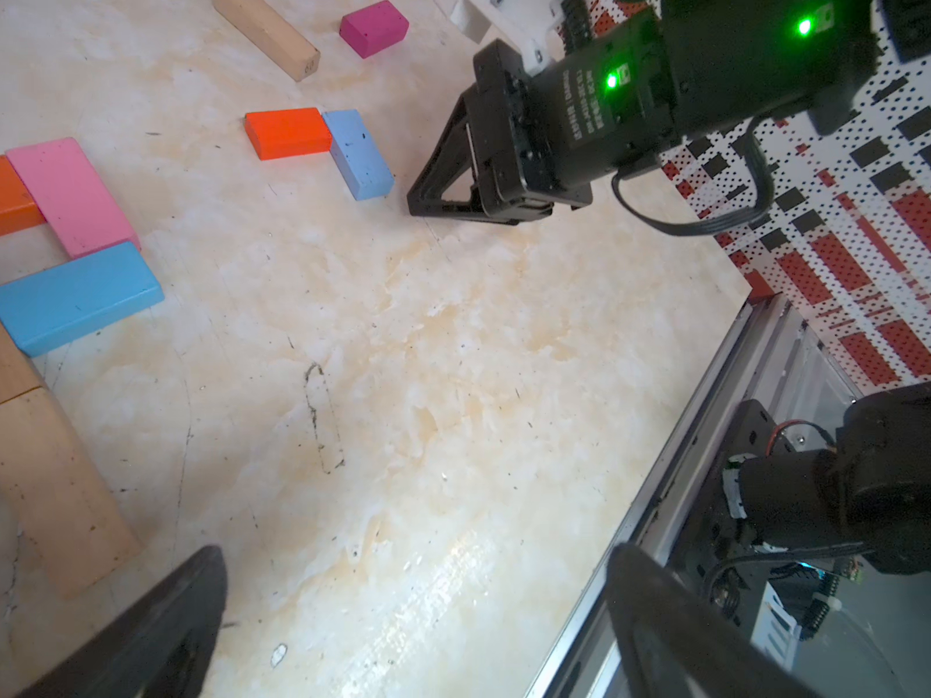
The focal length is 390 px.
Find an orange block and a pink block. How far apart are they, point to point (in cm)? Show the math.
Orange block: pixel (291, 132), depth ≈ 25.8 cm
Pink block: pixel (74, 199), depth ≈ 18.9 cm
Difference across the image ≈ 10.6 cm
Depth difference = 25.8 − 18.9 = 6.9 cm
Total distance = √(difference across the image² + depth difference²) = √(10.6² + 6.9²) = 12.6 cm
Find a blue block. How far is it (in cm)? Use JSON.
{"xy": [66, 301], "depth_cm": 17.4}
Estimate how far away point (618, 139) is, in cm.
17.2
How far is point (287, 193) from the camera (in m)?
0.256
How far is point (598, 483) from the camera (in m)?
0.275
